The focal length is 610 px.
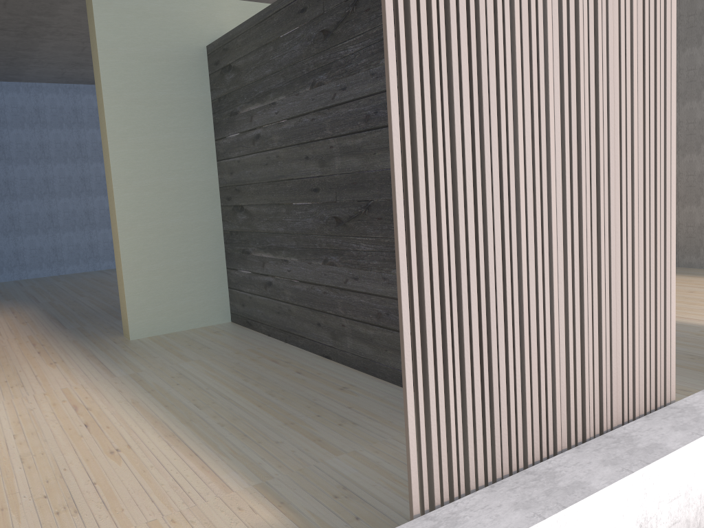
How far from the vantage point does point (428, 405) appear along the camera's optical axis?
1425 millimetres

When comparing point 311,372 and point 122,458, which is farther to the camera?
point 311,372

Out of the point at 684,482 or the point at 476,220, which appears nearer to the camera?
the point at 476,220

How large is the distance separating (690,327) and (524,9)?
10.1 feet

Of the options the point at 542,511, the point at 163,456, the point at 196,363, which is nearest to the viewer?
the point at 542,511

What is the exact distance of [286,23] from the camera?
11.8 feet

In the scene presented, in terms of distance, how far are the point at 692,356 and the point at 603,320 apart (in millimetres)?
1891

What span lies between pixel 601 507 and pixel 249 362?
2545 millimetres

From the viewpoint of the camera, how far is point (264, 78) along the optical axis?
390cm

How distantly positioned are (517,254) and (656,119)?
695mm

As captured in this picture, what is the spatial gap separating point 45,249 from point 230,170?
18.4 ft

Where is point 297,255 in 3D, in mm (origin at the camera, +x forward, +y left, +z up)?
(3824, 343, 54)

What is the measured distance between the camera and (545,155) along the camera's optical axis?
61.7 inches

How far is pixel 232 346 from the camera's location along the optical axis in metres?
4.10

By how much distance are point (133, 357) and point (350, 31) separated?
2464 mm

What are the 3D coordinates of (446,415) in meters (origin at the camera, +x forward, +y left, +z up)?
(1.48, -0.23, -0.37)

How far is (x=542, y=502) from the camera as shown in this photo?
141 cm

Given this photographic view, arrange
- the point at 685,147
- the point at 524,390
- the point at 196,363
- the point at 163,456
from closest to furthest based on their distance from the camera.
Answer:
the point at 524,390 < the point at 163,456 < the point at 196,363 < the point at 685,147

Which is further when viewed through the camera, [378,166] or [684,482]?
[378,166]

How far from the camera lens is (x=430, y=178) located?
1.37m

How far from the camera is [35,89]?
28.4ft

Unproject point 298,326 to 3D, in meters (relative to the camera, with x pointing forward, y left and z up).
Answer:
(3.93, 0.34, -0.41)

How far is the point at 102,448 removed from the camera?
8.33 ft
